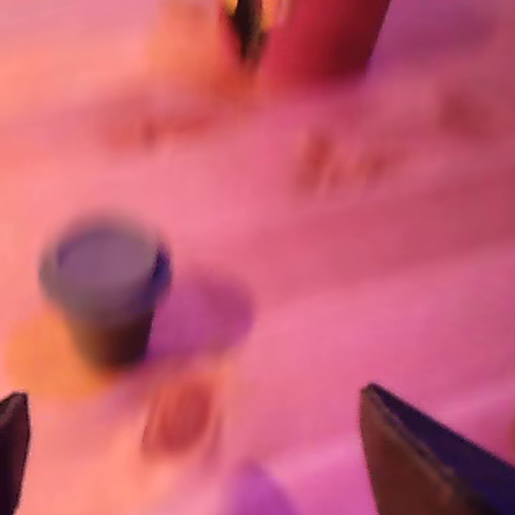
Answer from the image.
Operator: Would the cup at (108,267) go between two walls 5.7 cm apart? (yes/no)
Robot: Yes.
